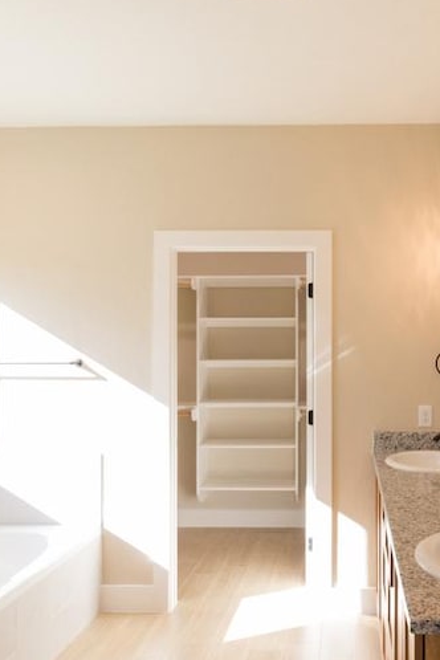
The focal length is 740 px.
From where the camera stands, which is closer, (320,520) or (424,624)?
(424,624)

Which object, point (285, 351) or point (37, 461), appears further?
point (285, 351)

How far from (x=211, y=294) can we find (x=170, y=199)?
1.86 meters

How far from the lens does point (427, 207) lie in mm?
4019

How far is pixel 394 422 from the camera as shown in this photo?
4.02 metres

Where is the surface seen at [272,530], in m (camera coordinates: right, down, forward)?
(0.42, 1.59, 5.78)

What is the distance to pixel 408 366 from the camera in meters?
4.02

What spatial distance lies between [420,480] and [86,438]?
192cm

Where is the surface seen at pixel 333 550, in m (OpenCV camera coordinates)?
(0.64, 1.24, 4.07)

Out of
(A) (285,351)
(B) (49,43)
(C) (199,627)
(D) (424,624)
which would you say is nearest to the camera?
(D) (424,624)

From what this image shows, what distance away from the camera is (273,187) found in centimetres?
412

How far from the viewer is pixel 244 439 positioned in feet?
19.4

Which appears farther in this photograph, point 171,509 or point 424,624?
point 171,509

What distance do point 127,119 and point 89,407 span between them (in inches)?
62.6

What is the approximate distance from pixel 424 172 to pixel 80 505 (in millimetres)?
2630

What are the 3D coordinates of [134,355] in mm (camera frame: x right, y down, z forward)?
(-470, 147, 4161)

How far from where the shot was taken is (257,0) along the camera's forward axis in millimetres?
2666

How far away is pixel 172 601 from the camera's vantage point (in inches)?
163

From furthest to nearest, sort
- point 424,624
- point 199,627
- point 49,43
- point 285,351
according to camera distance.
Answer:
point 285,351
point 199,627
point 49,43
point 424,624

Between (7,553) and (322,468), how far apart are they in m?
1.73

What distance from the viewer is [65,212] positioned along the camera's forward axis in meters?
4.23

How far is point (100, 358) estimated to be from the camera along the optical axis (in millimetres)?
4188

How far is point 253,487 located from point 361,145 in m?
2.66
